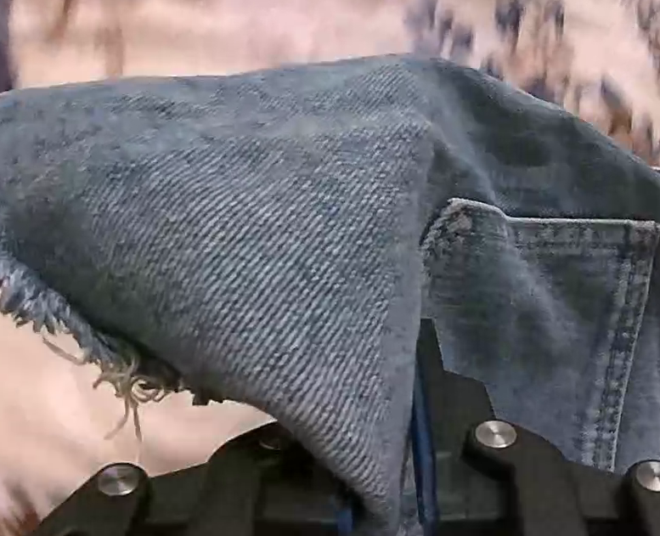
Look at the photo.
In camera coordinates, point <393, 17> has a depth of thirty-three centimetres.
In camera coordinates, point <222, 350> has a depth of eight centimetres.
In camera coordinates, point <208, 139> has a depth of nine centimetres.
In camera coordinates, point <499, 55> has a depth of thirty-seven centimetres.
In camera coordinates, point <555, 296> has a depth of fifteen centimetres.
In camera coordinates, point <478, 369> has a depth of fifteen centimetres.
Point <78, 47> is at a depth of twenty-four centimetres.
